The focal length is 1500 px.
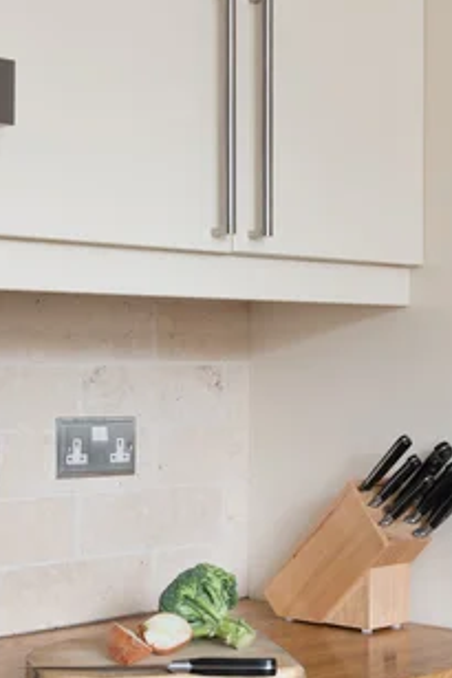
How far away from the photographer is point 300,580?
2275mm

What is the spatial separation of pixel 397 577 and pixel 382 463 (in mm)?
174

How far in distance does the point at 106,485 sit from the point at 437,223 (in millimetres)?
644

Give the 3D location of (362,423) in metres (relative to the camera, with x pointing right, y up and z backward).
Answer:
(0.21, -0.13, -2.35)

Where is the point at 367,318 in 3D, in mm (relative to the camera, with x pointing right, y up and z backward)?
(221, 33, -2358)

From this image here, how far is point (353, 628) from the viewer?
7.25ft

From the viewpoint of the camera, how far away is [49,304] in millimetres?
2241

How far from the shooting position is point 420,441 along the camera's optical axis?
7.48 ft

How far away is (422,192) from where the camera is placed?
2.29 meters

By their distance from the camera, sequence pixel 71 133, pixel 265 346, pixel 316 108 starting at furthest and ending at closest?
pixel 265 346 > pixel 316 108 > pixel 71 133

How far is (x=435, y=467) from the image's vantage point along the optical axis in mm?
2159

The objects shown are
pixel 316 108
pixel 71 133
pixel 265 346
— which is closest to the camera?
pixel 71 133

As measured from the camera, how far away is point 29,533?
2.20 metres

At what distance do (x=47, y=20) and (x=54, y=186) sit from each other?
0.19m

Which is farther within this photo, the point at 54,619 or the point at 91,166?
the point at 54,619

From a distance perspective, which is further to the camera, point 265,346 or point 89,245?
point 265,346

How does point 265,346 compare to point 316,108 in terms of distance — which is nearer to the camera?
point 316,108

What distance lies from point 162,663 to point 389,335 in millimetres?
717

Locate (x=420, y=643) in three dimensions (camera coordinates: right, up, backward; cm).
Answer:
(28, -43, -211)

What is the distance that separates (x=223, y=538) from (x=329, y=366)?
34cm

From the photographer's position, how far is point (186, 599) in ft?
6.52

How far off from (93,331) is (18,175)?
1.92 ft

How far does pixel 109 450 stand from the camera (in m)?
2.32
